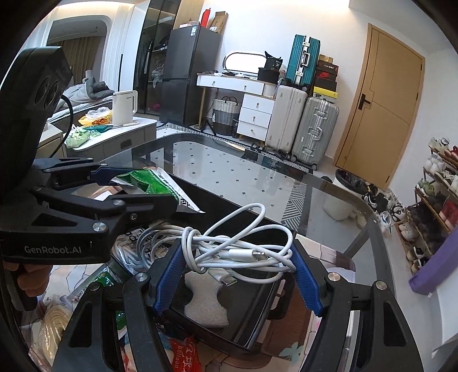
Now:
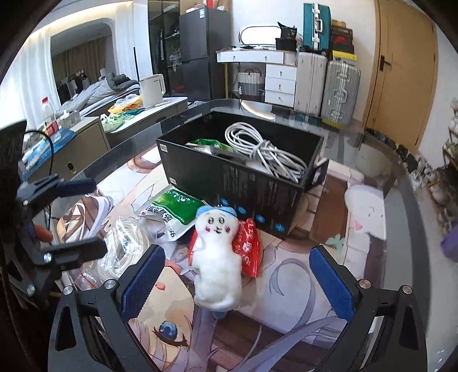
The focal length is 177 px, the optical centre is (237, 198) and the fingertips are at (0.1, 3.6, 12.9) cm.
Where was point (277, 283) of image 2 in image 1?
out of view
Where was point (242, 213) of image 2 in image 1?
[179, 331]
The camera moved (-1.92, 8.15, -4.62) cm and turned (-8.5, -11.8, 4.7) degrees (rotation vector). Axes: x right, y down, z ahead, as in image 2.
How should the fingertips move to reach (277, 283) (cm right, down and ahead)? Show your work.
In image 1: out of view, so can't triangulate
Depth by eye: about 14.4 cm
Right of the camera: about 3.7 cm
Down from the camera: about 7.7 cm
Offset = (right, down, depth) - fingertips = (3.7, 7.7, 14.4) - (0.1, 3.6, 12.9) = (3.6, 4.1, 1.5) cm
Between the fingers? no
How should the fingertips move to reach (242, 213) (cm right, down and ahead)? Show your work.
In image 1: (179, 331)
Lens distortion: too large to triangulate
Depth by eye: about 18.6 cm
Right of the camera = (x - centre x) * depth / focal length = (242 - 237) * 18.6 / 177 = 0.5 cm
Down from the camera = (y - centre y) * depth / focal length = (213 - 198) * 18.6 / 177 = 1.6 cm
Offset = (right, down, depth) - fingertips = (0.5, 1.6, 18.6) - (0.1, 3.6, 12.9) = (0.4, -2.0, 5.7) cm
Between the fingers? no
